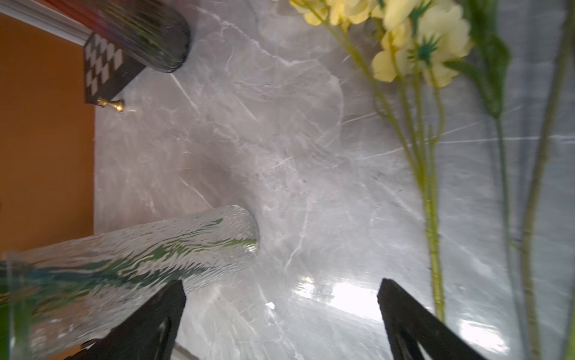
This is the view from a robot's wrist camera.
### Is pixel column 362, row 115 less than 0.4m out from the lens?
yes

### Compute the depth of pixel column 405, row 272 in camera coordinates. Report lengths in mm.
roughly 181mm

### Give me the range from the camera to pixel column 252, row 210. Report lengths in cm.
roughly 27.7cm

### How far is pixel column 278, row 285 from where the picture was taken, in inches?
roughly 10.0in

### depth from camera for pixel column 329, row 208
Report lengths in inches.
roughly 8.6in

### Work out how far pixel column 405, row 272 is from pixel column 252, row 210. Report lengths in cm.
roughly 18.3cm

